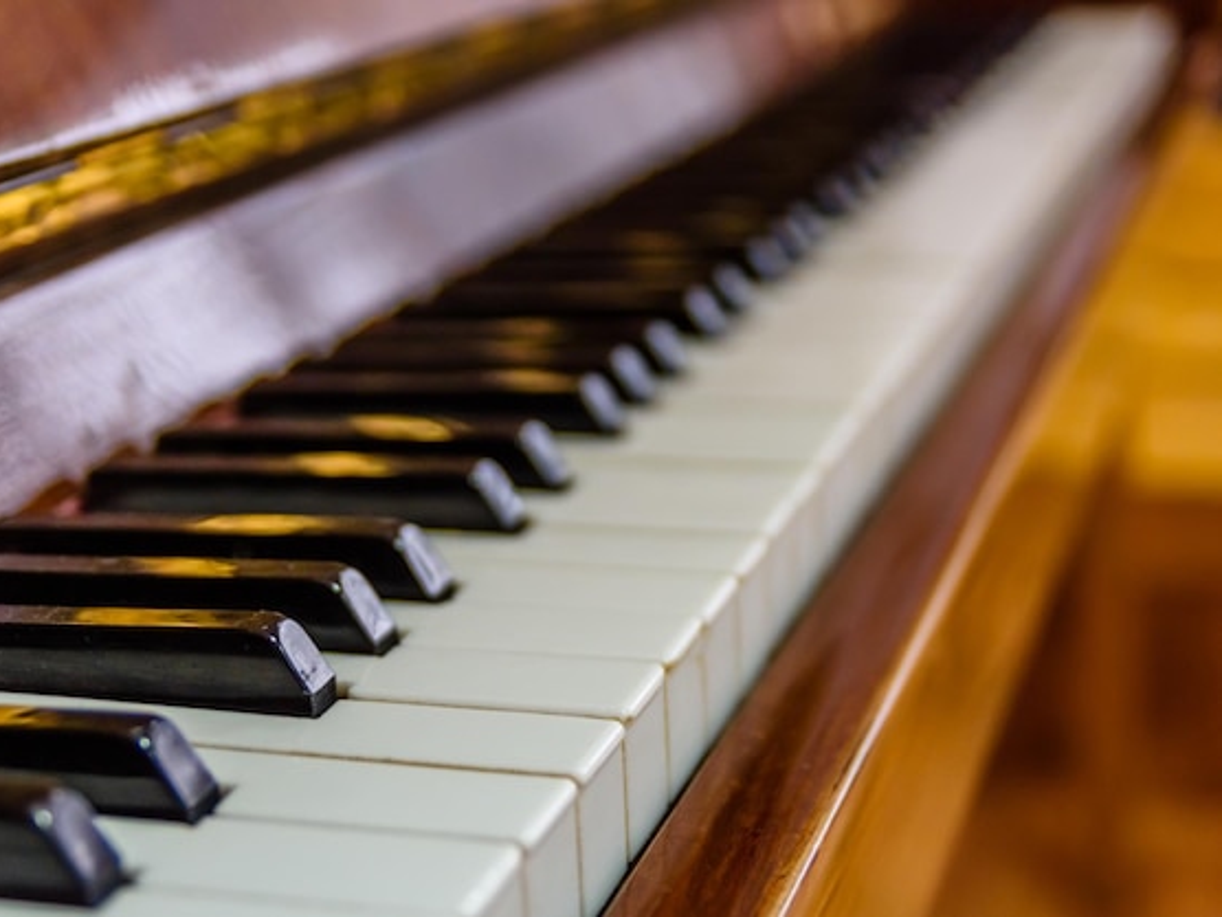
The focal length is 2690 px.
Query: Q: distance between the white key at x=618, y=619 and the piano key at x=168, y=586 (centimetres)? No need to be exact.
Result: About 8 centimetres
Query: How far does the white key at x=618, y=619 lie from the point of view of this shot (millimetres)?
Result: About 462 millimetres
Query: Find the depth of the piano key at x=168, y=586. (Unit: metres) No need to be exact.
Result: About 0.45 metres
